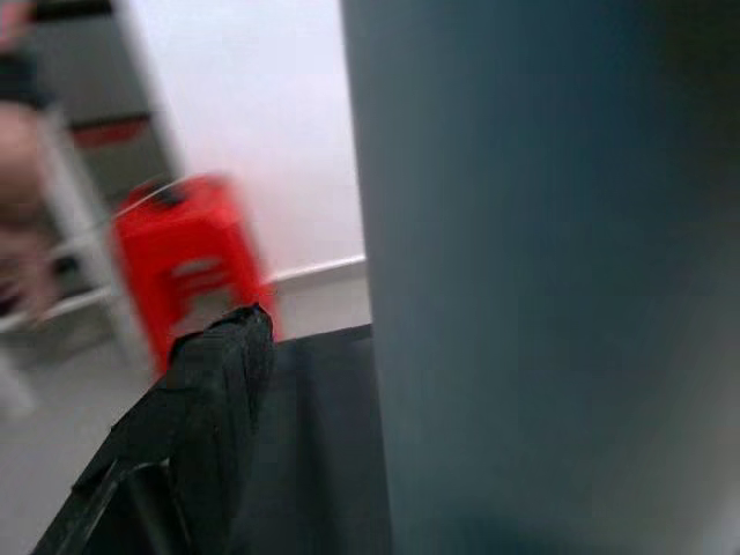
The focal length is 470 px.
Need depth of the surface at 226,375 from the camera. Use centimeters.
7.8 cm.

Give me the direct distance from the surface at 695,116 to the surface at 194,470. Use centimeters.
About 8.4 cm, straight-line.

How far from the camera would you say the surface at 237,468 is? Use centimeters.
About 7.6 cm from the camera.

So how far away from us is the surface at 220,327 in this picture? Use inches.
About 3.9 in.

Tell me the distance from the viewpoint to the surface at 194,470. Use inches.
Depth: 2.6 in.

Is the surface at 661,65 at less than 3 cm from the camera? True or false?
False.

